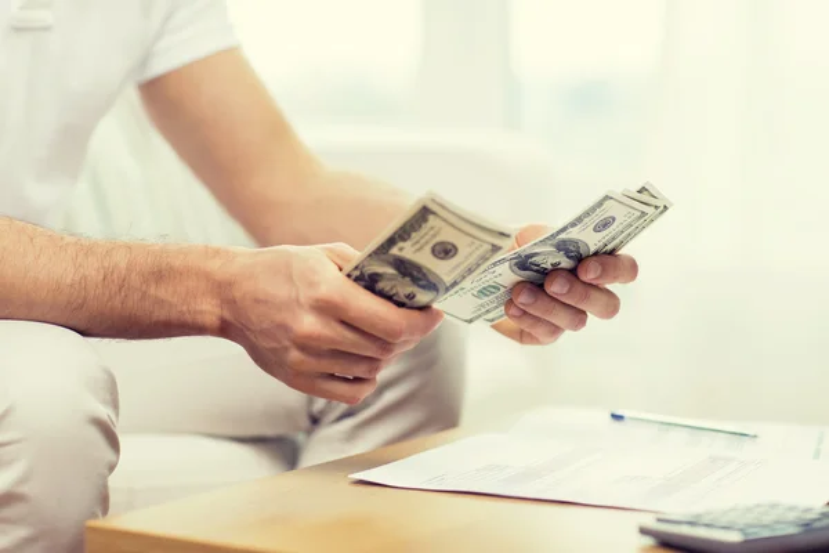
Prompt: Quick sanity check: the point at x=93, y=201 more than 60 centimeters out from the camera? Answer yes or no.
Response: Yes.

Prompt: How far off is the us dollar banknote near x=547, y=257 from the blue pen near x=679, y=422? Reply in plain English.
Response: Somewhere around 18.9 centimeters.

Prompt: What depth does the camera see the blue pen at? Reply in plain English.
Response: Roughly 122.0 centimeters.

